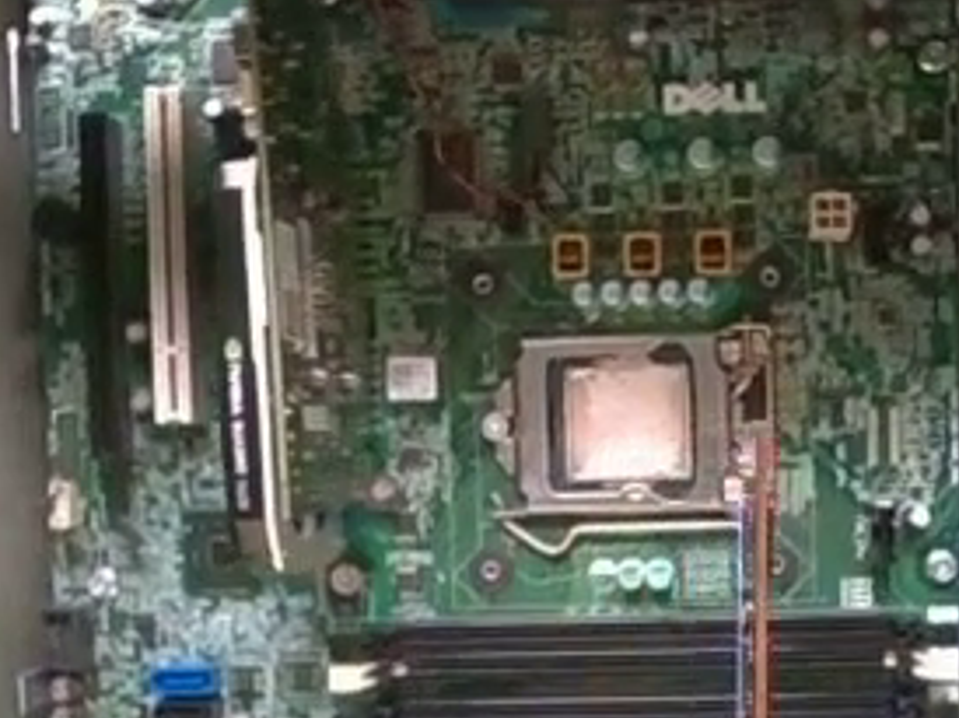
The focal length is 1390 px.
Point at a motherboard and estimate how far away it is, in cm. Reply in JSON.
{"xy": [425, 292], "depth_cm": 36.5}
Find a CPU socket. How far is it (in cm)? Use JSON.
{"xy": [621, 415], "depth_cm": 35.8}
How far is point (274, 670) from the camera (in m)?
0.371
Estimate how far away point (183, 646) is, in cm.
37.1
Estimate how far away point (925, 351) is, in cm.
35.9
